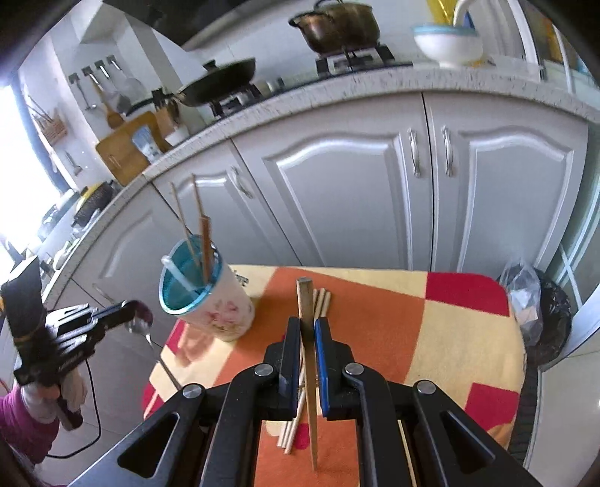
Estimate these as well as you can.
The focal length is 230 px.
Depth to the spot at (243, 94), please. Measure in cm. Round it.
approximately 47 cm

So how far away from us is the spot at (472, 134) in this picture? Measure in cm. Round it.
approximately 30 cm

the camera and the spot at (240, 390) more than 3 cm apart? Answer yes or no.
yes

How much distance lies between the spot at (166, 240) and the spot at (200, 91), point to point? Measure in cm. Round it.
approximately 57 cm

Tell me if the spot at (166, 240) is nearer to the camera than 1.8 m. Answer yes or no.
yes

